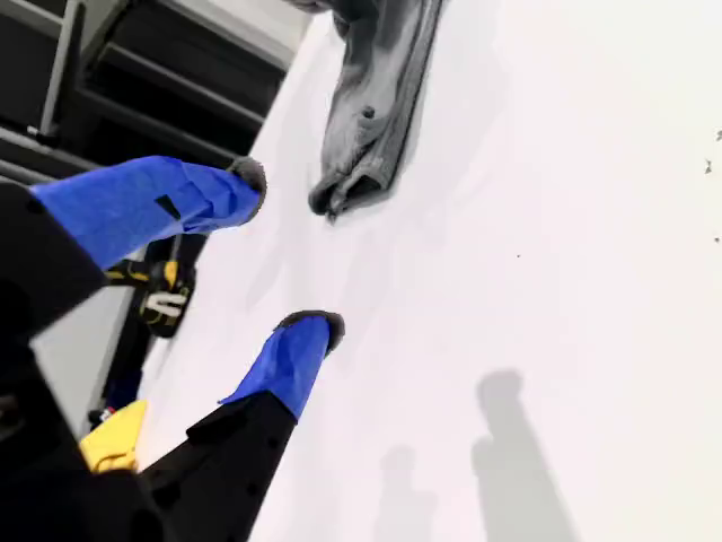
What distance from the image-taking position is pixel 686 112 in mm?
150

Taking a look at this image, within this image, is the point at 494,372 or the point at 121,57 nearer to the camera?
the point at 494,372

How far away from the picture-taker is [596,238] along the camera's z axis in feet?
0.53

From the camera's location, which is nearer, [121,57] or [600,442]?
[600,442]

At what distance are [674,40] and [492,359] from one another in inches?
4.72

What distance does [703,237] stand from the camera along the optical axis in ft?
0.43

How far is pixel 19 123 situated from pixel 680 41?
1693mm

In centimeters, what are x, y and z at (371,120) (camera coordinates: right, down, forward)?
(0.5, -9.3, 31.6)

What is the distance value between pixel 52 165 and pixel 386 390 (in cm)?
149.7

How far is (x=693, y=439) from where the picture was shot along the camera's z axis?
12.1 cm

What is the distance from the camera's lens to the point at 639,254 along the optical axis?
14.7 cm

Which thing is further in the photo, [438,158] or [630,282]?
[438,158]

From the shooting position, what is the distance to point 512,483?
0.528 ft

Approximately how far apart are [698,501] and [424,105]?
0.814 ft

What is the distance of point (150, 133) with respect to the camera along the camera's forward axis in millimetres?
1555

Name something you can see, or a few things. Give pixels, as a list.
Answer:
- towel [372,101]

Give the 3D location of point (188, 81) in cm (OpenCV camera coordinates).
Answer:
(-52.4, -56.1, 152.8)

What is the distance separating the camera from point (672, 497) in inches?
4.76
